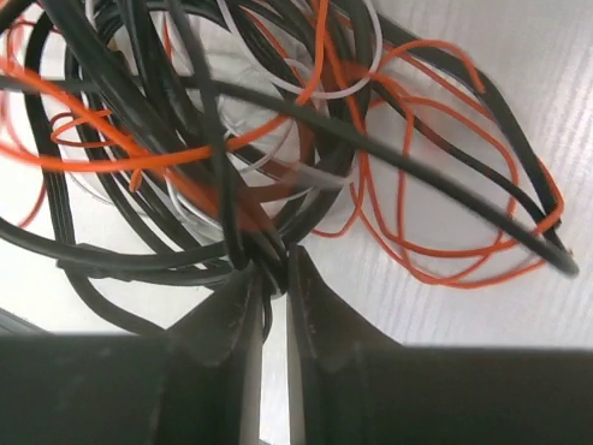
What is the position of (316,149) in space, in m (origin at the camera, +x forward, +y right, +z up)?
(0.169, 0.007, 0.026)

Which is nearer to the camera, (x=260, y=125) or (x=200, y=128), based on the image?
(x=200, y=128)

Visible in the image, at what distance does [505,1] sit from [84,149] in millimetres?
170

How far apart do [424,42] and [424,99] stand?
19mm

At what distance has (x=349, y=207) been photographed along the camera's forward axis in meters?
0.184

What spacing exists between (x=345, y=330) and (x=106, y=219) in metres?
0.185

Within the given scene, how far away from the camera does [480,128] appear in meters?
0.158

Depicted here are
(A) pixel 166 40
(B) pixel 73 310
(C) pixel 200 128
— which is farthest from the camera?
(B) pixel 73 310

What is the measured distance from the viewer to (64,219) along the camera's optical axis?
0.168m

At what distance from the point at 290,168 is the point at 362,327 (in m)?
0.097

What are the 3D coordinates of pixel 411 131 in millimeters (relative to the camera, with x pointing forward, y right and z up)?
(166, 41, 32)

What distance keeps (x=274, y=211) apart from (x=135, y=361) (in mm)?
151

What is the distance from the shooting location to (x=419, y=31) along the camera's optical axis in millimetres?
158

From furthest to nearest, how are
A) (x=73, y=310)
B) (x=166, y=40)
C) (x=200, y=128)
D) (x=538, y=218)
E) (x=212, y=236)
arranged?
1. (x=73, y=310)
2. (x=212, y=236)
3. (x=166, y=40)
4. (x=538, y=218)
5. (x=200, y=128)

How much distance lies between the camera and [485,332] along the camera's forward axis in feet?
0.588

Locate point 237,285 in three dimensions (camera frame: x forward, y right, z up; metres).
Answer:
(0.109, -0.014, -0.015)

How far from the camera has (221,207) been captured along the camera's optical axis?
0.124m

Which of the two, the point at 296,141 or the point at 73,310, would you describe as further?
the point at 73,310

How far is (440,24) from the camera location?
155 mm

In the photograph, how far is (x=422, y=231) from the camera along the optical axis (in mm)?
177

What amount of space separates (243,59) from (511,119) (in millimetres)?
100

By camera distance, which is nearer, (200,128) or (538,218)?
(200,128)

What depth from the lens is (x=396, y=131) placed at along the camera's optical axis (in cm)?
16.9
